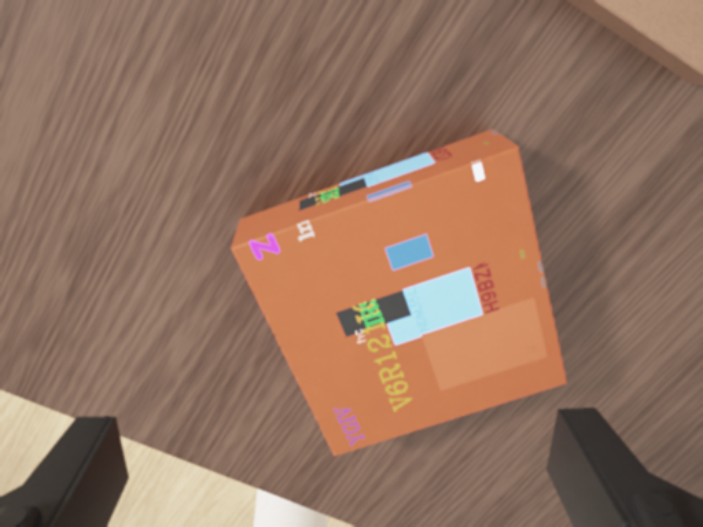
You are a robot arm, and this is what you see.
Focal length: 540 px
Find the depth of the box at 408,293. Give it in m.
0.238 metres
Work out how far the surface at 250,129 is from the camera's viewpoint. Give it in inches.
9.3 inches
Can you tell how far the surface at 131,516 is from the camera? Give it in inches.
53.5 inches
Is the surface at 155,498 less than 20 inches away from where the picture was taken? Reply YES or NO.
NO
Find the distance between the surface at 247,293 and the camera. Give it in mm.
271 millimetres
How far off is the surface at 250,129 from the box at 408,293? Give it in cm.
9.9 centimetres
